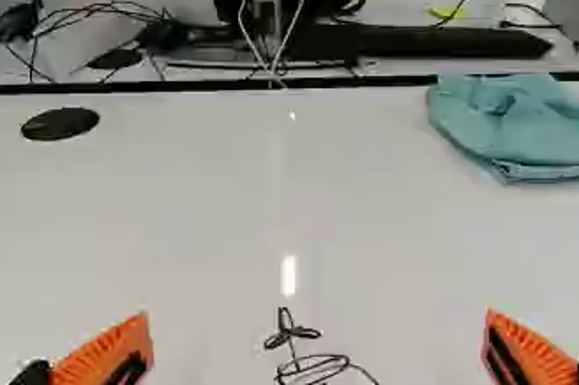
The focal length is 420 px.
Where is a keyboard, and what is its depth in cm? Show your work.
Location: (332, 43)
Edges: (292, 42), (549, 42)
Apparent size = 549 - 292 = 257 px
Physical size ≈ 42.8 cm
Depth = focal length × physical size / apparent size = 420 × 42.8 / 257 = 69.9 cm
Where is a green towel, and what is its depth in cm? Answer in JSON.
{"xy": [519, 126], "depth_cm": 46.8}
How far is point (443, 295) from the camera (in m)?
0.310
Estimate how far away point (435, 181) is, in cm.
43.0
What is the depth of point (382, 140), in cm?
49.8
